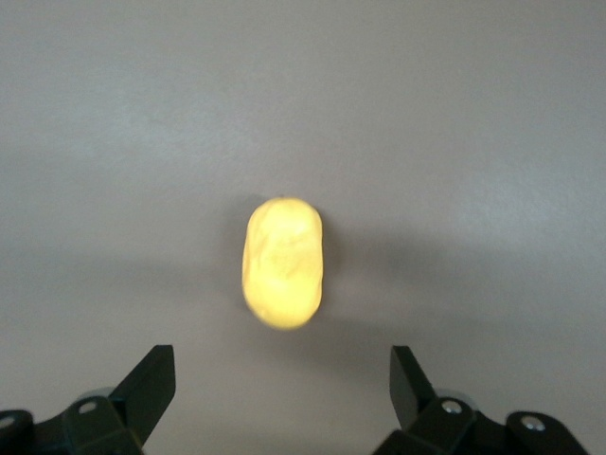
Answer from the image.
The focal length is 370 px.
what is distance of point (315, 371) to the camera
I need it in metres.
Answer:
Estimated at 0.286 m.
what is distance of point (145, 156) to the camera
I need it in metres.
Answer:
Estimated at 0.267 m.
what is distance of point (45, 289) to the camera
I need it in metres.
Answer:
Estimated at 0.274 m.
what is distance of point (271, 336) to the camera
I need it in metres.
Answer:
Estimated at 0.282 m.
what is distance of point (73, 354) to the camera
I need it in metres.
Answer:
Estimated at 0.279 m.
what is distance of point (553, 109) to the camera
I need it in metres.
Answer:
Estimated at 0.272 m.
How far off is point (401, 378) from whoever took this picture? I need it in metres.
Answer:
0.133 m or so.
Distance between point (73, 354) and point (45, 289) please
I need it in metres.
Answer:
Around 0.053 m, point to point.
